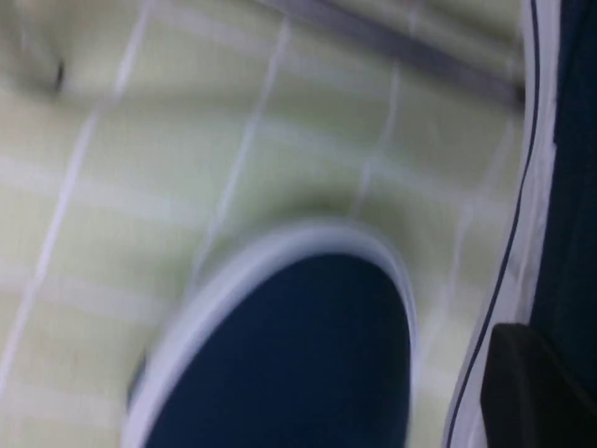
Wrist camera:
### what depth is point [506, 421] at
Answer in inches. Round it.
Approximately 4 inches

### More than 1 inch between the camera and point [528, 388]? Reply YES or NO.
YES

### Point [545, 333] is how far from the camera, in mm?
Approximately 107 millimeters

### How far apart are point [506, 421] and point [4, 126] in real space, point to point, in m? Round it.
Approximately 0.17 meters

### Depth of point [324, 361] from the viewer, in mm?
Approximately 205 millimeters

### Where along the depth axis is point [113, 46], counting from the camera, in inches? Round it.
Approximately 8 inches

